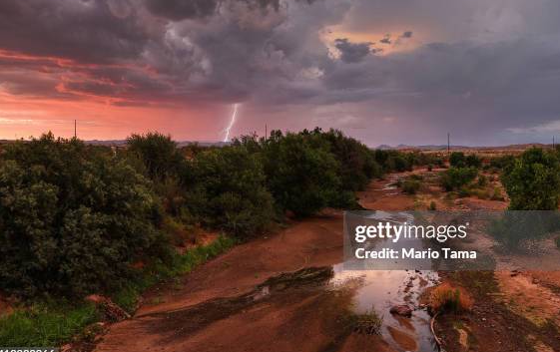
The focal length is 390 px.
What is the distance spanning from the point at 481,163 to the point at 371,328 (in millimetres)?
76843

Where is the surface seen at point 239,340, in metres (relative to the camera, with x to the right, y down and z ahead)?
(-1.00, 4.05, 9.67)

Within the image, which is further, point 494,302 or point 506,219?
point 506,219

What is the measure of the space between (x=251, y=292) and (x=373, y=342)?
16.7ft

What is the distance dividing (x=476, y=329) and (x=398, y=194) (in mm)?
29937

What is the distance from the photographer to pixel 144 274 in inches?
549

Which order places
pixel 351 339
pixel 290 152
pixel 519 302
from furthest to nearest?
pixel 290 152 > pixel 519 302 > pixel 351 339

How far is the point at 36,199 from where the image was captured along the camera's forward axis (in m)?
10.7

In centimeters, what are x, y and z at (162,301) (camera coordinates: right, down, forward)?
(-375, 400, 1258)

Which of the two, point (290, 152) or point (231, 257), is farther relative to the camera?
point (290, 152)

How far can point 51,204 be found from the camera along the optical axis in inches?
436

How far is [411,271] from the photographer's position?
52.2 feet

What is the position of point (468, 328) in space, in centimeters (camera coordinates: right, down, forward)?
(503, 407, 1035)

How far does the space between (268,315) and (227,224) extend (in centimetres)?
939

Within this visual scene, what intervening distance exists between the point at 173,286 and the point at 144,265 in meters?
1.48

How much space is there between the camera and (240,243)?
19939mm

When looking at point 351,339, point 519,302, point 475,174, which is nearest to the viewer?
point 351,339

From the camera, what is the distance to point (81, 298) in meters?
10.9

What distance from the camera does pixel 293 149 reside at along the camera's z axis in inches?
1091

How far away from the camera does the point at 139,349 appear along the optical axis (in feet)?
30.3

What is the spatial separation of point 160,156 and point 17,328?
46.3 ft

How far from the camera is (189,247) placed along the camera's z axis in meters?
17.4

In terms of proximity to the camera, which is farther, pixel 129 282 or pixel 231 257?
pixel 231 257
